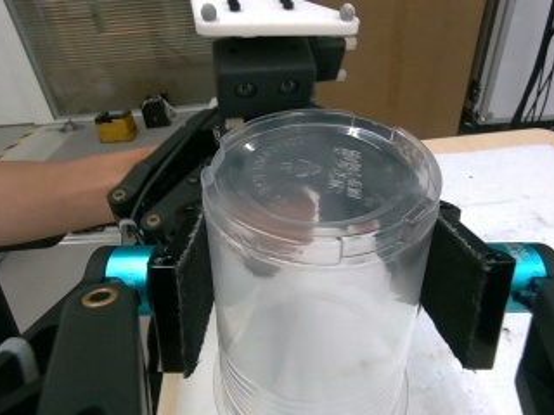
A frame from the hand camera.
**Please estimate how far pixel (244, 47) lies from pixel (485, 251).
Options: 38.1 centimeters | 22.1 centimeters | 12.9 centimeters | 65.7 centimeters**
12.9 centimeters

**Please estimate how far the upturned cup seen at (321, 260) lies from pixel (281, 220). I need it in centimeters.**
1.1 centimeters.

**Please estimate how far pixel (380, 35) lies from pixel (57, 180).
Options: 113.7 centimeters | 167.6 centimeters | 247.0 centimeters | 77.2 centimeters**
167.6 centimeters

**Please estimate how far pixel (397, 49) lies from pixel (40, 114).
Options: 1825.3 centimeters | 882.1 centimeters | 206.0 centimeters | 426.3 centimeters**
206.0 centimeters

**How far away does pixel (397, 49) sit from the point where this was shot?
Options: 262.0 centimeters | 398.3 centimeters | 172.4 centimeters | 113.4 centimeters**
172.4 centimeters

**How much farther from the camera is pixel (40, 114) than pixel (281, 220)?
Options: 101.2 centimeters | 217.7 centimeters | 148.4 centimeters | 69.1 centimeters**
217.7 centimeters

